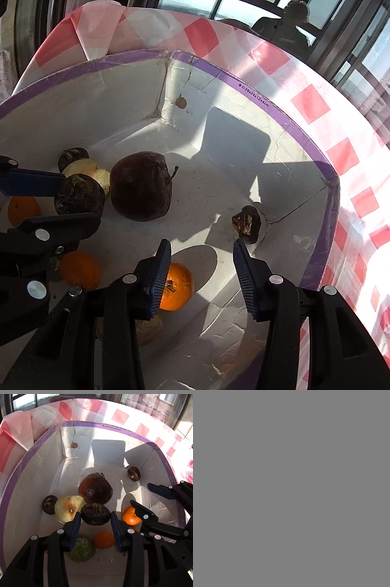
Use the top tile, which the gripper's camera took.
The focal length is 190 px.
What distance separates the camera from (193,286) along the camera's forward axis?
0.470 ft

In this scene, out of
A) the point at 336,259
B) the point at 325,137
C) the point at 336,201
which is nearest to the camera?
the point at 336,201

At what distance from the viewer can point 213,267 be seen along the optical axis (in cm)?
18.4

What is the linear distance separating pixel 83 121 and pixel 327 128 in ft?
1.226

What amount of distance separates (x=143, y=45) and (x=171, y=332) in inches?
12.16

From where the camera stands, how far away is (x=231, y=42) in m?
0.233

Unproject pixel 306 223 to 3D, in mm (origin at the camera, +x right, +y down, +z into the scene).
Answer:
(96, 25, 138)

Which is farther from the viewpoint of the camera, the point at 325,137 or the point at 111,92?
the point at 325,137

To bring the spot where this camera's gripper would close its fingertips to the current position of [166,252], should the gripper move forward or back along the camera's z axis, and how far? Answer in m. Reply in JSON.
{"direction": "back", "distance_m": 0.020}

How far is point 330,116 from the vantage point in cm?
23.5

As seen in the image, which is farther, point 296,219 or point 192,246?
point 192,246

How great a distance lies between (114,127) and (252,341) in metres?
0.272

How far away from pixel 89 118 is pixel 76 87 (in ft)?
0.158

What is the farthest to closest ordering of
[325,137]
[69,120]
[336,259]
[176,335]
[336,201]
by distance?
[325,137] > [336,259] > [69,120] > [176,335] > [336,201]

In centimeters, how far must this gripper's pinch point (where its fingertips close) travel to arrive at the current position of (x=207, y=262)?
6.6

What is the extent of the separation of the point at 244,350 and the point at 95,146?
0.266m

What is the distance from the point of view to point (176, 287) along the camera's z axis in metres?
0.132

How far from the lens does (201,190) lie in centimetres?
22.7

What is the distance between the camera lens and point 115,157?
0.719 feet

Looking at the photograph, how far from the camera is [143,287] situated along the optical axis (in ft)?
0.243

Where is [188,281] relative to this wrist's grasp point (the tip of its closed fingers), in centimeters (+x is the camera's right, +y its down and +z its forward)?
(-1.1, 3.1, 1.1)

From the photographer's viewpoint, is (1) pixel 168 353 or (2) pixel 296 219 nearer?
(1) pixel 168 353

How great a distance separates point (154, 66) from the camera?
0.611 feet

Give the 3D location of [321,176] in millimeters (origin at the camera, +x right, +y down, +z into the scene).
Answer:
(121, -19, 147)

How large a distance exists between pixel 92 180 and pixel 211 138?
167 millimetres

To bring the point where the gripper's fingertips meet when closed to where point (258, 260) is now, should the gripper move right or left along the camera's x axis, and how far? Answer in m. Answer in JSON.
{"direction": "right", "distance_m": 0.030}

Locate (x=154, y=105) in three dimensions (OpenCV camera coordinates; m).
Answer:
(-0.060, -0.134, 0.250)
